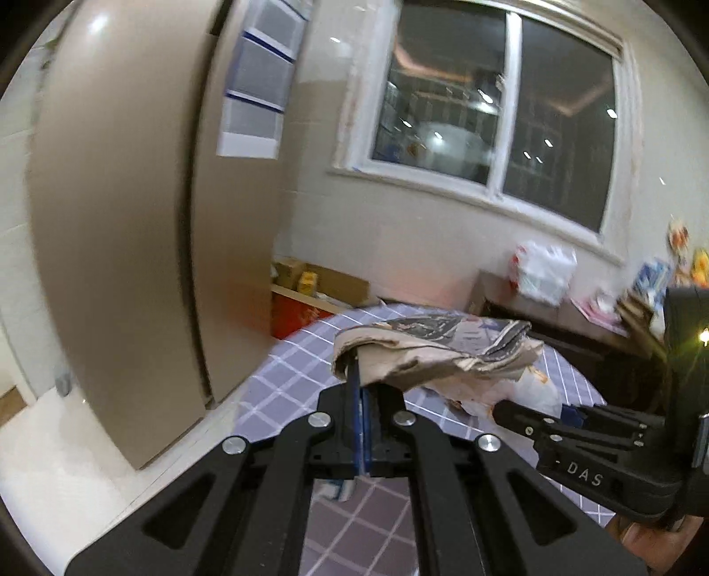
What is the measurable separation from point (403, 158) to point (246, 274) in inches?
37.89

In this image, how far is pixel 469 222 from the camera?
113.1 centimetres

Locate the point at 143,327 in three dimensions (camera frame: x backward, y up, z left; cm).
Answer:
(-56.7, -8.6, 57.7)

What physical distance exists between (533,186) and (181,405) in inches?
69.26

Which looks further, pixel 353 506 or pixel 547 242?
pixel 547 242

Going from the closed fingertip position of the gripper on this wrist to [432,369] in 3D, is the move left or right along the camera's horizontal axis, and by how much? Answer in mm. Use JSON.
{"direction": "right", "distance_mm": 30}

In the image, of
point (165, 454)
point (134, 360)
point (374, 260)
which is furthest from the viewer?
point (374, 260)

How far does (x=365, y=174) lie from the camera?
121.5 centimetres

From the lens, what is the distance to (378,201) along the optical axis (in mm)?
1249

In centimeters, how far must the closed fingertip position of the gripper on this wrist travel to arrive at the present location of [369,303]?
125.1

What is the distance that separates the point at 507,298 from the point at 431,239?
48.5 cm

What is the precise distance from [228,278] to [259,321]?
0.333 metres

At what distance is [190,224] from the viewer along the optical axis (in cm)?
64.5

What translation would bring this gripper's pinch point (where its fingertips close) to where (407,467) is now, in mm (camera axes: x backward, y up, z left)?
(64, -15, -15)

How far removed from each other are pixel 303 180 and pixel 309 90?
528 millimetres

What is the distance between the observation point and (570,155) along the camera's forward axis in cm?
89.4

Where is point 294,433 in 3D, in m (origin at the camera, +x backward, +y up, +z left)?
(-0.072, -0.041, 0.018)

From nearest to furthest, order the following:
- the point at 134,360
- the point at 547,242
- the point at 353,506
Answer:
the point at 353,506
the point at 134,360
the point at 547,242

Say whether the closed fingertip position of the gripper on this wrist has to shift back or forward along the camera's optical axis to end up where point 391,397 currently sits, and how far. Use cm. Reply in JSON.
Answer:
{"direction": "back", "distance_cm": 3.6}

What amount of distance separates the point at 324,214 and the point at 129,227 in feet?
3.344

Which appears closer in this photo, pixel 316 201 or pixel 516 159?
pixel 516 159

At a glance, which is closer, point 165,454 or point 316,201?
point 165,454

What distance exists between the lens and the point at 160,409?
2.171 ft

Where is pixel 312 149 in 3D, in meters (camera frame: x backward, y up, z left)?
(-1.269, 0.764, 0.233)

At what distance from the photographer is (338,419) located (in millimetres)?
83

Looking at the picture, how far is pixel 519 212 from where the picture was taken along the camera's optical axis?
1.027m

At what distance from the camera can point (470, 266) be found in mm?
1190
